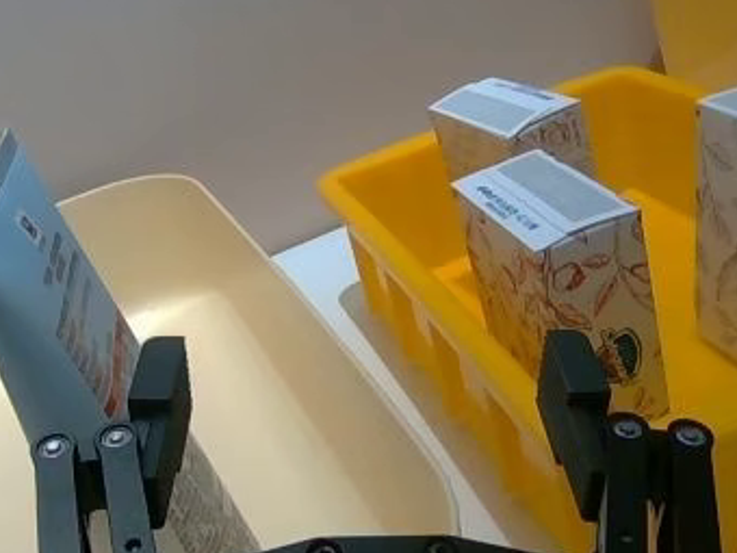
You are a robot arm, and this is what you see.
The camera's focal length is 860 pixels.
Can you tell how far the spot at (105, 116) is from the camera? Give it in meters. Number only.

0.445

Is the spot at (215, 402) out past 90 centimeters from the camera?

No.

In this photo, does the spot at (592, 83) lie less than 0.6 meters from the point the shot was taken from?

Yes.

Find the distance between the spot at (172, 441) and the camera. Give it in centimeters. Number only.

16.5

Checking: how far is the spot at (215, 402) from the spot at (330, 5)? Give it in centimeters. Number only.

22.8

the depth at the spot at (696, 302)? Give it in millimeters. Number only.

345

